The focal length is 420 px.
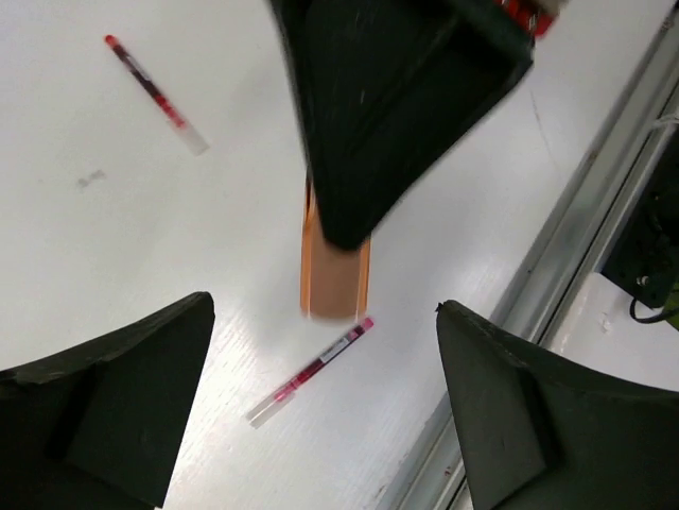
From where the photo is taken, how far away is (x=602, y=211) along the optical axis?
441mm

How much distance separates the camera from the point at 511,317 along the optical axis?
0.412m

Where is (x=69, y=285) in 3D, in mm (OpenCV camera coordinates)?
(-237, 23, 363)

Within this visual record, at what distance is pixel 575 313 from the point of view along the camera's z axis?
1.354ft

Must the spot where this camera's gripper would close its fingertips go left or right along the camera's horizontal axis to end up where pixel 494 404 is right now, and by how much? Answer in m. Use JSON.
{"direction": "right", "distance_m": 0.041}

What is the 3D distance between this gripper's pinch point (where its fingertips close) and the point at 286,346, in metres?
0.242

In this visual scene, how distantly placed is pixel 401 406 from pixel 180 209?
273 mm

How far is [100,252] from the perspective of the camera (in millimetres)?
369

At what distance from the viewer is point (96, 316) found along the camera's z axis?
0.362 metres

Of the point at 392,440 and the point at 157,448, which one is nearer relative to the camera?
the point at 157,448

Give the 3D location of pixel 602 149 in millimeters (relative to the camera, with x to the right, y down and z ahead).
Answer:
(285, -119, 448)

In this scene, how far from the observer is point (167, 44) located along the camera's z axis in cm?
39.9

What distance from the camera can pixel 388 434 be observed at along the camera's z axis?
0.382 meters

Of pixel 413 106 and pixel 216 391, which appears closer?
pixel 413 106

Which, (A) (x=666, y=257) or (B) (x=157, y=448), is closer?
(B) (x=157, y=448)

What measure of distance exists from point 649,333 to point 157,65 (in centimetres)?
55.8

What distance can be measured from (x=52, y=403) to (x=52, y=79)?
42.6cm

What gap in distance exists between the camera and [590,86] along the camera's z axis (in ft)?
1.487

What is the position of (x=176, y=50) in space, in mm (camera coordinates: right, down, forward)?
(-158, -201, 399)

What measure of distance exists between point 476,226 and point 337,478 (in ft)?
0.891

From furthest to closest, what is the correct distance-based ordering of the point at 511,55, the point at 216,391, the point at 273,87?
1. the point at 273,87
2. the point at 216,391
3. the point at 511,55

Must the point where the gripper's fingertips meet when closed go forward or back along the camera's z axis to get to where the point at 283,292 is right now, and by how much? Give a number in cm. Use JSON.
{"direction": "forward", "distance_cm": 23.5}

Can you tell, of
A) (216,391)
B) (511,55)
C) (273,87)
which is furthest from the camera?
(273,87)

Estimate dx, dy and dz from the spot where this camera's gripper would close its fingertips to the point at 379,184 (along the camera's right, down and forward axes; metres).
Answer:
(0.018, -0.040, -0.020)

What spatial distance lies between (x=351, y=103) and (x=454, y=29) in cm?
3.2

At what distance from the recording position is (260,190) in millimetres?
393

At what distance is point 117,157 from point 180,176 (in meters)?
0.060
